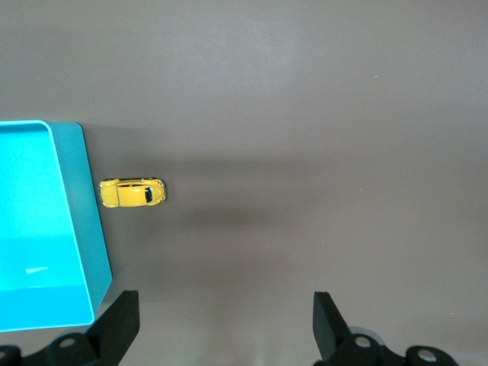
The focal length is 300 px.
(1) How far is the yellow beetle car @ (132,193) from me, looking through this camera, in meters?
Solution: I'd say 0.484 m.
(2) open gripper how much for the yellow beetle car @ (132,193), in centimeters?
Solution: 4.6 cm or so.
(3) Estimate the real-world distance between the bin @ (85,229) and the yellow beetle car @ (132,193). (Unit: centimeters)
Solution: That's roughly 8.9 cm.
